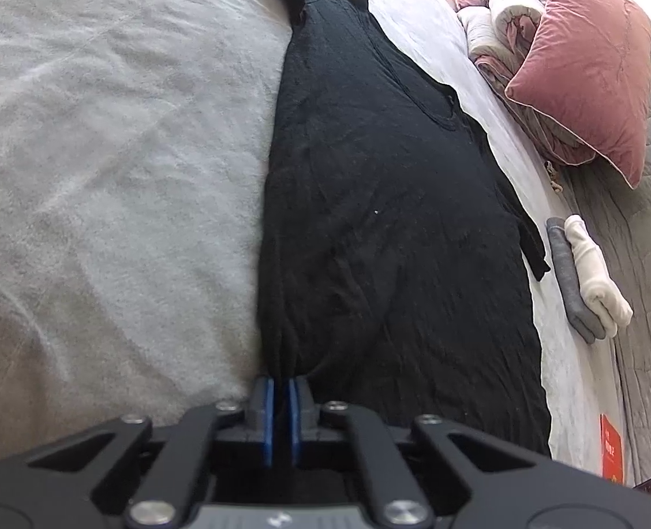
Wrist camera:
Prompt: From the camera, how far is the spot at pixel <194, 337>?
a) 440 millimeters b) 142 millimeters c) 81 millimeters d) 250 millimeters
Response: b) 142 millimeters

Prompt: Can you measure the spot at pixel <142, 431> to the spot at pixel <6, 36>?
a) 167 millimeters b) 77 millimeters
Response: a) 167 millimeters

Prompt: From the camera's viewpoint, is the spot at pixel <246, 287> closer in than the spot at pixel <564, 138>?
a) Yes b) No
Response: a) Yes

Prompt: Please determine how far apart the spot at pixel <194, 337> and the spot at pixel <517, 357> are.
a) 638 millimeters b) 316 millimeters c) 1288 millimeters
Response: b) 316 millimeters

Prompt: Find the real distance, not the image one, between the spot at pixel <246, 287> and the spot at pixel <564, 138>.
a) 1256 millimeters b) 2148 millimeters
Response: a) 1256 millimeters

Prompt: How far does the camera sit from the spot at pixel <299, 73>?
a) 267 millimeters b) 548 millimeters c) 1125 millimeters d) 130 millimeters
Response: a) 267 millimeters

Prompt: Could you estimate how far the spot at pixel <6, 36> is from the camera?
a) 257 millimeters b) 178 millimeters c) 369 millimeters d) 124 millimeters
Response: d) 124 millimeters

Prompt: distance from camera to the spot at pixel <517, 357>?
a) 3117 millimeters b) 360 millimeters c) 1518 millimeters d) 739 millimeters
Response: b) 360 millimeters

